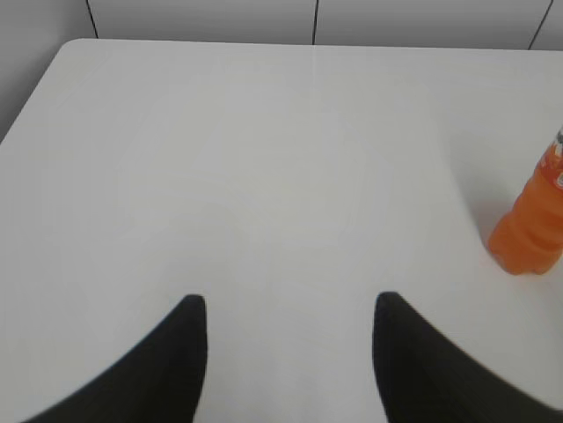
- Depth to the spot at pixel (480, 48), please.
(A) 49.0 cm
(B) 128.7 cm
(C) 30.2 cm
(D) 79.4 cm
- (D) 79.4 cm
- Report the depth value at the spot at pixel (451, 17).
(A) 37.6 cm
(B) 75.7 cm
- (B) 75.7 cm
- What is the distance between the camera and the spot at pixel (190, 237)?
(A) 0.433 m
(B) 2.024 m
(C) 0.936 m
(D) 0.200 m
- (A) 0.433 m
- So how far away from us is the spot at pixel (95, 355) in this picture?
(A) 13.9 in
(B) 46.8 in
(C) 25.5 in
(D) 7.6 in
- (A) 13.9 in
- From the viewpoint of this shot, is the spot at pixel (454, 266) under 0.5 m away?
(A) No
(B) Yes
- (B) Yes
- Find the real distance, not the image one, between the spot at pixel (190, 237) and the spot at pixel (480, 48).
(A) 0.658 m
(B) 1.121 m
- (A) 0.658 m
